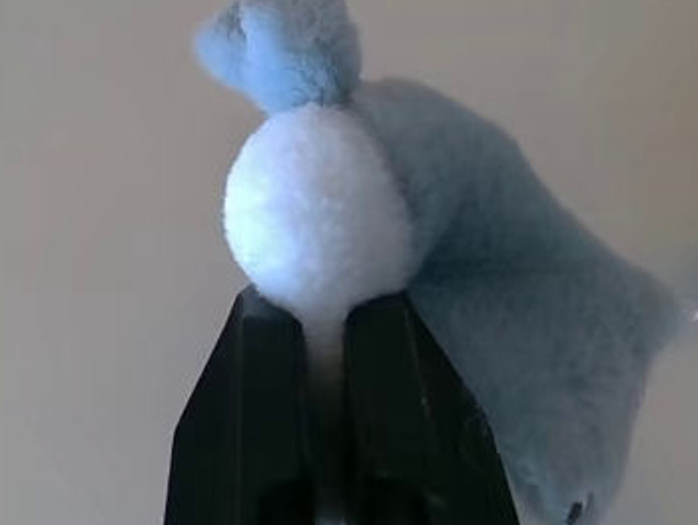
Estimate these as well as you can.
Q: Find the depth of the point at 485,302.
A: ~127 mm
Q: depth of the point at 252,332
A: ~101 mm
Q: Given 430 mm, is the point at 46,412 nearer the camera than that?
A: yes
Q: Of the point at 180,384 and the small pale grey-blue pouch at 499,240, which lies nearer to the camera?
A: the small pale grey-blue pouch at 499,240
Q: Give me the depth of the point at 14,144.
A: ~239 mm
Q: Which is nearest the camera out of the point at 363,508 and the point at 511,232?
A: the point at 363,508
